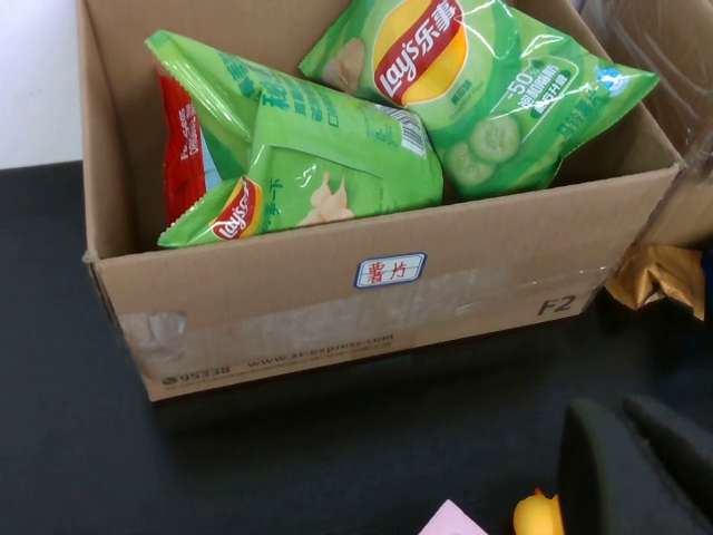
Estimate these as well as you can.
The distance between the lens and the spot at pixel (603,301) is 51 centimeters.
The distance between the lens and the spot at pixel (398,332) is 44 centimeters.
The distance between the lens and the spot at pixel (523,118) is 39 centimeters.
The distance between the lens and the spot at pixel (626,71) is 38 centimeters.
The distance between the lens and the spot at pixel (237,224) is 32 centimeters.
